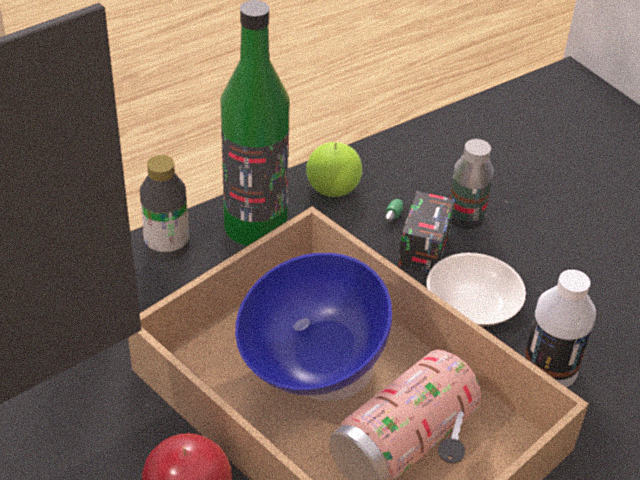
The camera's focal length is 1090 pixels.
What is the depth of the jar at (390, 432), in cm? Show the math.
True size ≈ 16.0 cm
Opposite edges: (341, 471), (470, 370)
Apparent size = sqrt((470 - 341)^2 + (471 - 370)^2) = 164 px
Distance from the camera = focal length * true size / apparent size = 1090 * 16.0 / 164 = 106.3 cm
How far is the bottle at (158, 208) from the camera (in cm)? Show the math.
True size ≈ 5.1 cm
Opposite edges: (141, 210), (186, 205)
Apparent size = sqrt((186 - 141)^2 + (210 - 205)^2) = 45 px
Distance from the camera = focal length * true size / apparent size = 1090 * 5.1 / 45 = 123.5 cm
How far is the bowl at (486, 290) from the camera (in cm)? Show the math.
True size ≈ 10.4 cm
Opposite edges: (443, 259), (516, 312)
Apparent size = sqrt((516 - 443)^2 + (312 - 259)^2) = 90 px
Distance from the camera = focal length * true size / apparent size = 1090 * 10.4 / 90 = 126.0 cm
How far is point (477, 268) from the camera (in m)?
1.256
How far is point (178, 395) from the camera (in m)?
1.083
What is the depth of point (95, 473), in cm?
105.0
